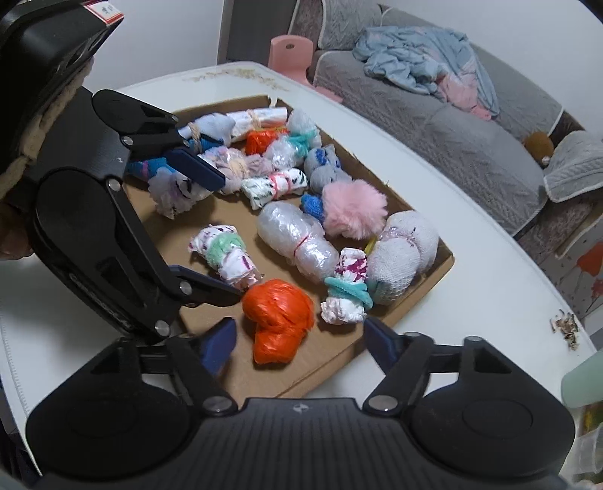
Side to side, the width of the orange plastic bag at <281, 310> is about 37mm.
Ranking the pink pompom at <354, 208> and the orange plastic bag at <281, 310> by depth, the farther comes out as the pink pompom.
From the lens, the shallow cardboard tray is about 199mm away.
